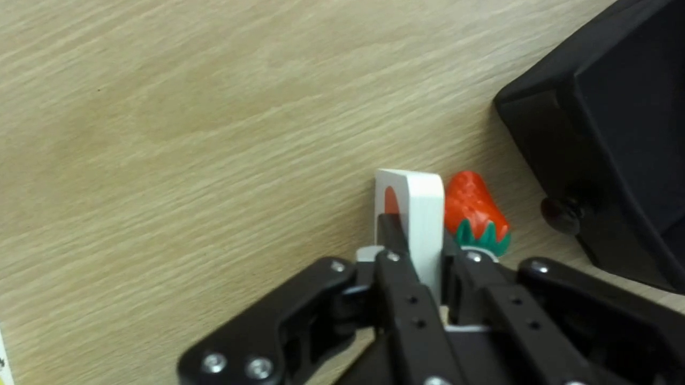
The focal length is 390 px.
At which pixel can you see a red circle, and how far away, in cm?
(391, 202), 18.5 cm

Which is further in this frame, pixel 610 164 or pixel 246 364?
pixel 610 164

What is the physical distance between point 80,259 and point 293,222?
0.118m

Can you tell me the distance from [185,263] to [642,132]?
0.941 ft

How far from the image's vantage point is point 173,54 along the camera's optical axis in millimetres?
210

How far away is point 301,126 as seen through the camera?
0.730 ft

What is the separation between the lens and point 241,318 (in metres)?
0.097

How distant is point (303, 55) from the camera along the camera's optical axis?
218 mm

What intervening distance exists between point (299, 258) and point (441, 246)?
3.99 inches

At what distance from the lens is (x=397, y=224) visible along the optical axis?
0.156 m

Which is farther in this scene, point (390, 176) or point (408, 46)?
point (408, 46)

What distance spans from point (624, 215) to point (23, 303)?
0.315 meters

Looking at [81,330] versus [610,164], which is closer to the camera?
[610,164]

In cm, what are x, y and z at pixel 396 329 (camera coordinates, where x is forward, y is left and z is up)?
(8.7, -1.2, -3.0)

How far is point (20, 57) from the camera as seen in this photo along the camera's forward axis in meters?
0.201

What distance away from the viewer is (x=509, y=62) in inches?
9.22

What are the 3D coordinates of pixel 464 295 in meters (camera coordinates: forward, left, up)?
(0.130, -0.040, -0.033)

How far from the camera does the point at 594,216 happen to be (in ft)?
0.695
